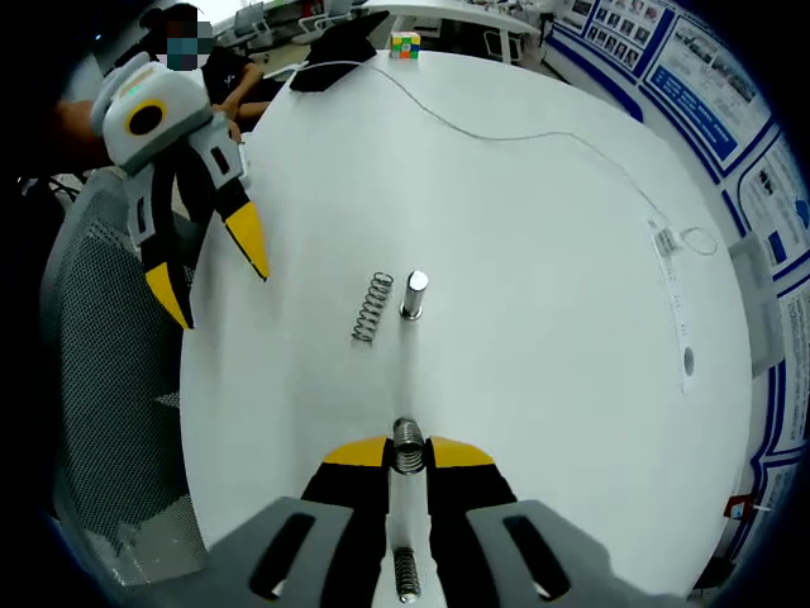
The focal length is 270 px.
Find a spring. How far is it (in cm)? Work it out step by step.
Location: (367, 322)
Edges: (360, 339), (385, 274)
Size in pixels = sqrt((385 - 360)^2 + (339 - 274)^2) = 70 px
Actual size: about 5.3 cm
Depth = focal length * actual size / size in pixels = 270 * 5.3 / 70 = 20.4 cm
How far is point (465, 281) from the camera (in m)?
0.21
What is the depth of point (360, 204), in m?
0.23
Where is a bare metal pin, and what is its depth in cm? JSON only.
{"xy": [418, 279], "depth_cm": 14.6}
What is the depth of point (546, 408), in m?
0.18
